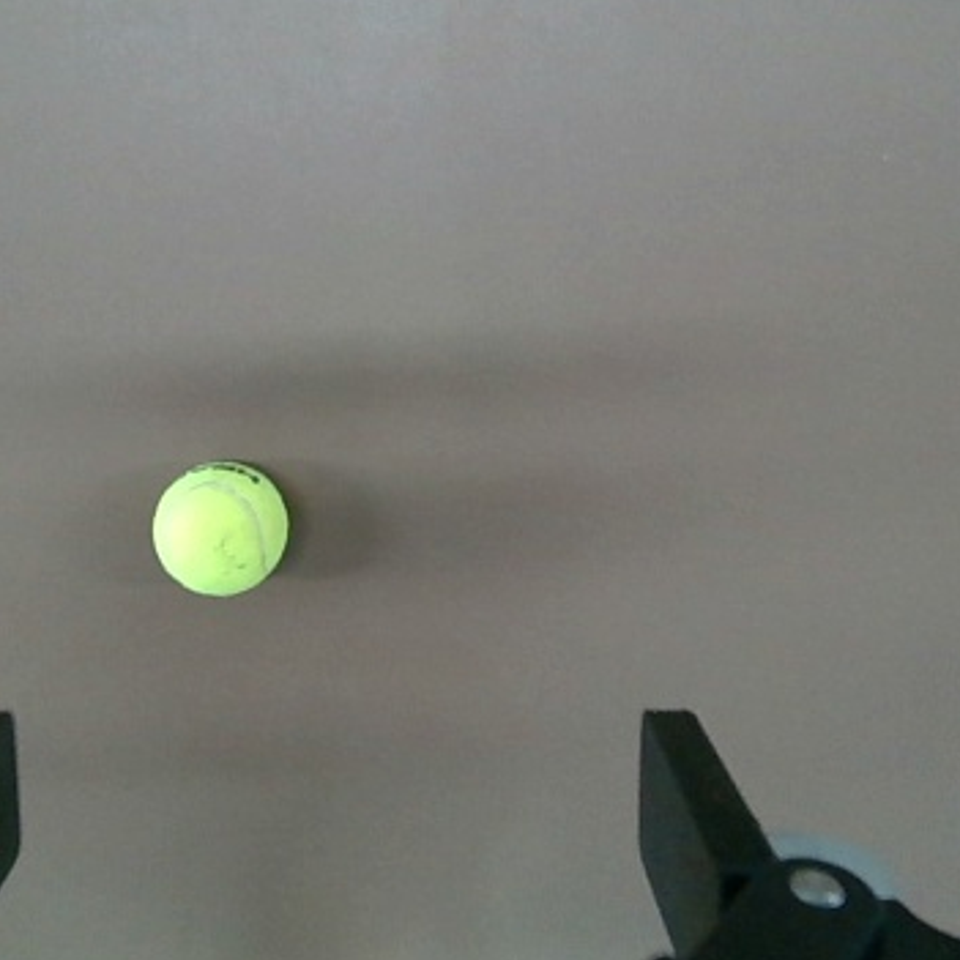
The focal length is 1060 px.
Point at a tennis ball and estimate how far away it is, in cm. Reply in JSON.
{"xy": [222, 512], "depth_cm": 49.8}
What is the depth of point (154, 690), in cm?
58.2
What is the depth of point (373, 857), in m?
0.603
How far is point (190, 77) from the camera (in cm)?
51.9
